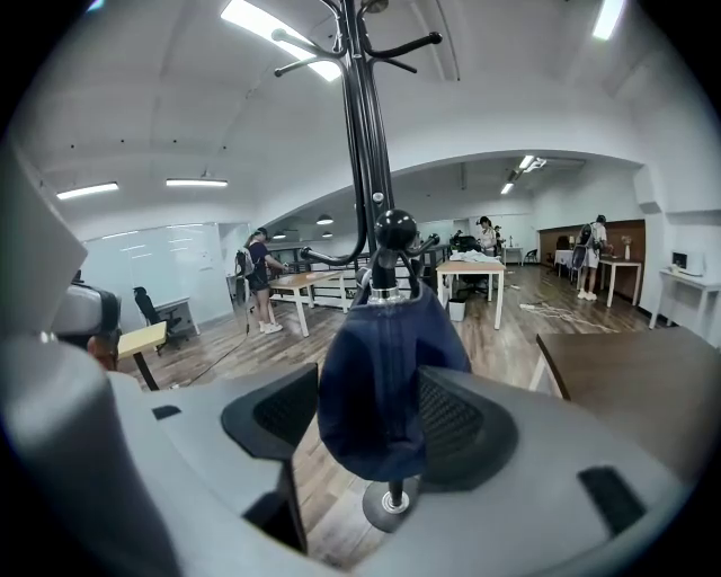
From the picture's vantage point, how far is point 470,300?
267.7cm

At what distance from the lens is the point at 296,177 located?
2971 mm

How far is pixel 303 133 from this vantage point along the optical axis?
7.883 feet

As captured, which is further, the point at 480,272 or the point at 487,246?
the point at 487,246

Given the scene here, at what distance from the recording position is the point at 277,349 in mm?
1971

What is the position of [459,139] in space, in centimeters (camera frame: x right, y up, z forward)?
(122.0, 185.7, 159.1)

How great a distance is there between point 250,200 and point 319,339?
13.960 feet

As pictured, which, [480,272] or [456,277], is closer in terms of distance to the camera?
[480,272]

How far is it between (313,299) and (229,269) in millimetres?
2782

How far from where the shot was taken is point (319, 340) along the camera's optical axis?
6.983 ft

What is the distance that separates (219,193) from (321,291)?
3.636 m

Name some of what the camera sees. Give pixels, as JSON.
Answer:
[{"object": "low knobbed hook", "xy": [394, 230]}]

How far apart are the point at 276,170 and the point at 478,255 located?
4337mm

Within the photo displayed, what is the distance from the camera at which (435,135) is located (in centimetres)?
172.2

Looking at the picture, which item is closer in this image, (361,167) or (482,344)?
(361,167)

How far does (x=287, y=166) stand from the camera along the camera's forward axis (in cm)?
299.0

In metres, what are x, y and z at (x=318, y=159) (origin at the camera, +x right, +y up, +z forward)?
(-0.807, 2.261, 2.600)

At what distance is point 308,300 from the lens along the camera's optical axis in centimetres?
374.2
